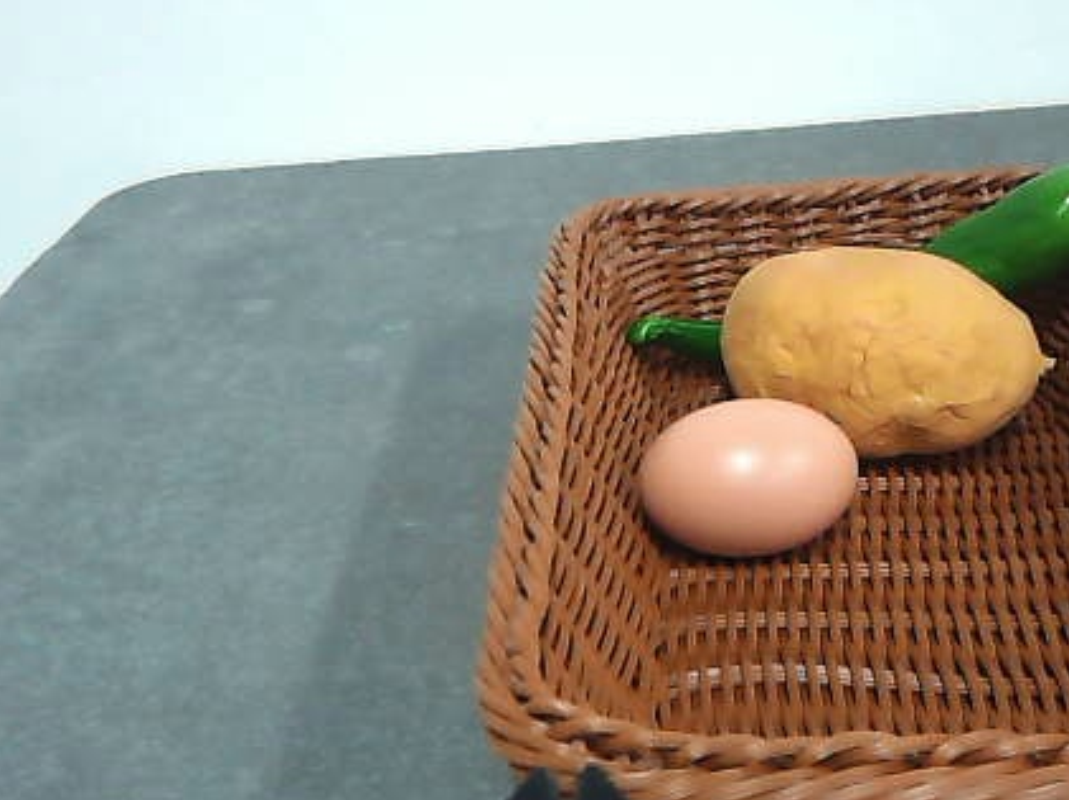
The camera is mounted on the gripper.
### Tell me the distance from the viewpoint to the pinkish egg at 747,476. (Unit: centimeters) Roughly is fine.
30

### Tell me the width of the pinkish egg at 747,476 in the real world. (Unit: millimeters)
58

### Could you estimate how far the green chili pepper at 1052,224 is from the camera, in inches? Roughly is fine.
14

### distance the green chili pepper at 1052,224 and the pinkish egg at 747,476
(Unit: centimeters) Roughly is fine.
15

